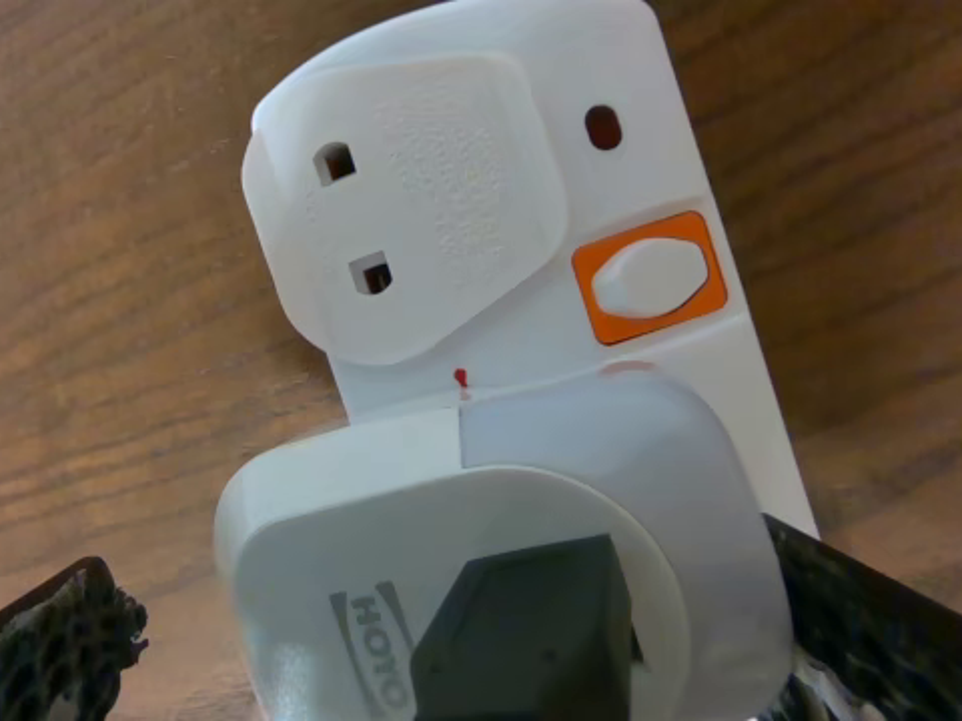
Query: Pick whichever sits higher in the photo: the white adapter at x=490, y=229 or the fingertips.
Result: the white adapter at x=490, y=229
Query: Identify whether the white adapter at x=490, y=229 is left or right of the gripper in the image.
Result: right
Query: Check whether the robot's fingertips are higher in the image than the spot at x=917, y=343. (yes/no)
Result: no
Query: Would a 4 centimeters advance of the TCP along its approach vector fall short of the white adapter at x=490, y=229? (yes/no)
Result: no
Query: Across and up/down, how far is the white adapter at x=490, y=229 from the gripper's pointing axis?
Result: right: 1.4 centimeters, up: 4.8 centimeters
